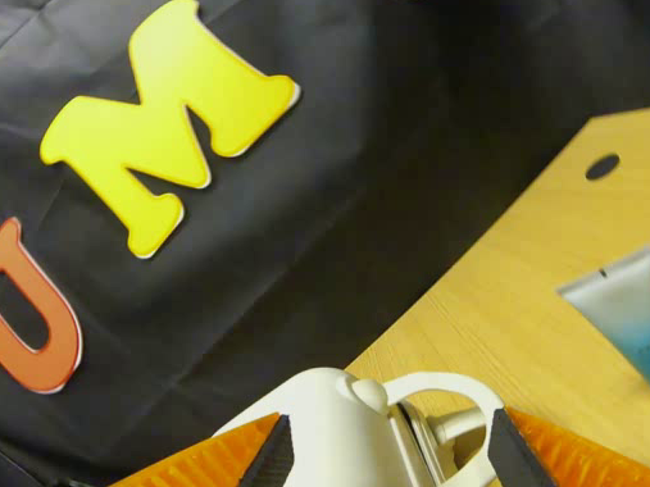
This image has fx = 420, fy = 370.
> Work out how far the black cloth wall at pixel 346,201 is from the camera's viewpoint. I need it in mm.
The depth is 553 mm.
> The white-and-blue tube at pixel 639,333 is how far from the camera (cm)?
14.4 cm.
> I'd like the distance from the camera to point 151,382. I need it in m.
Close to 0.590 m.
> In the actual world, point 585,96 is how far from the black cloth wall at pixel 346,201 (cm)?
That's roughly 43.2 cm.
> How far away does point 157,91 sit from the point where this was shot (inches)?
It's 21.1 in away.
